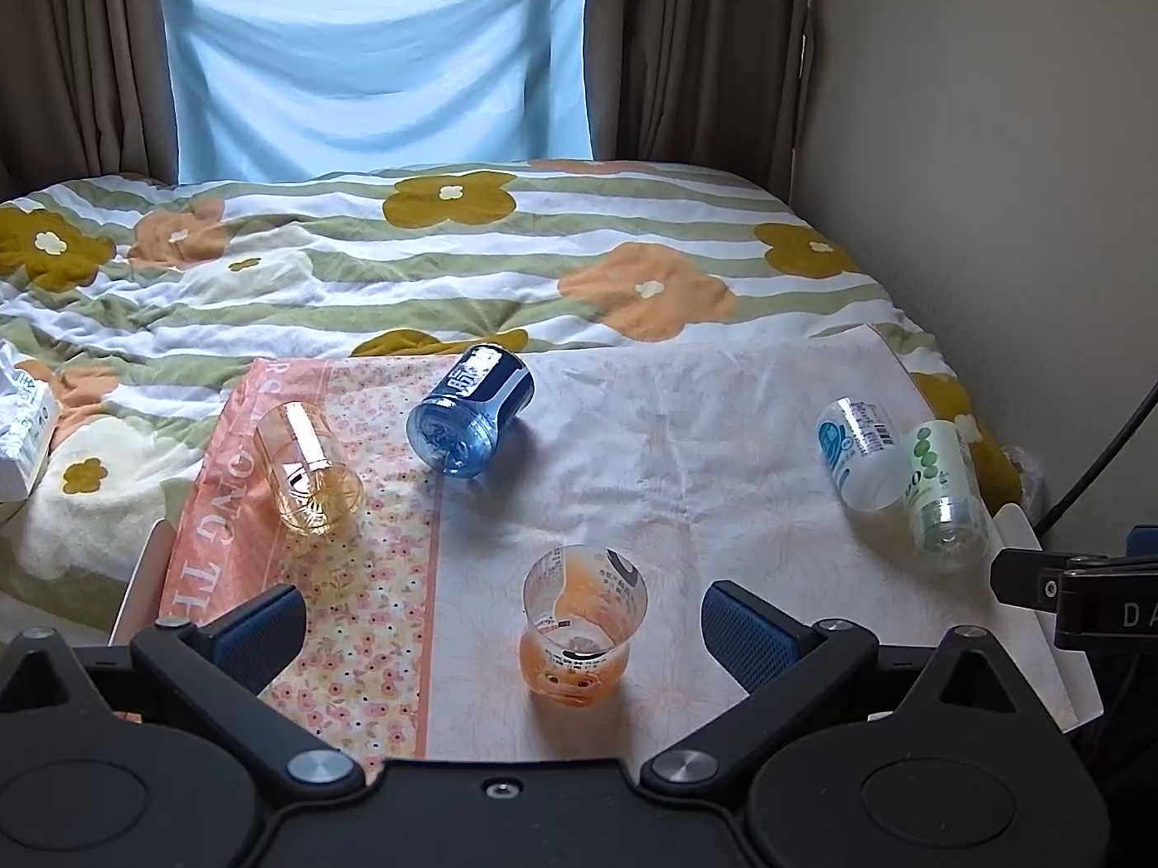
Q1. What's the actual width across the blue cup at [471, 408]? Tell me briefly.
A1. 0.06 meters wide.

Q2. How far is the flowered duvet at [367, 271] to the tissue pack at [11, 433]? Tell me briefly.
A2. ~0.62 meters

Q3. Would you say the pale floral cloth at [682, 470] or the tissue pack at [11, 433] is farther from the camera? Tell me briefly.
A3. I think the tissue pack.

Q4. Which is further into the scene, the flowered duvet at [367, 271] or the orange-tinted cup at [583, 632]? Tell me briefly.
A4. The flowered duvet is farther.

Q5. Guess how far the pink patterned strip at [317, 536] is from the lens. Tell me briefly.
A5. It's 0.41 meters away.

